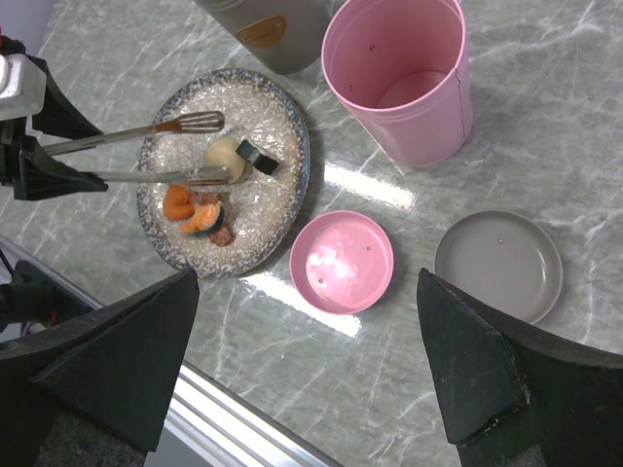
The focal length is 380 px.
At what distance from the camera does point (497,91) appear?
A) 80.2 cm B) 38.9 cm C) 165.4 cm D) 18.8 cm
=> B
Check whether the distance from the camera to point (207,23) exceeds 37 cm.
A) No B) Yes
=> B
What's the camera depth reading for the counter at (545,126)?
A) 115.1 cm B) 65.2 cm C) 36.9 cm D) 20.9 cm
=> C
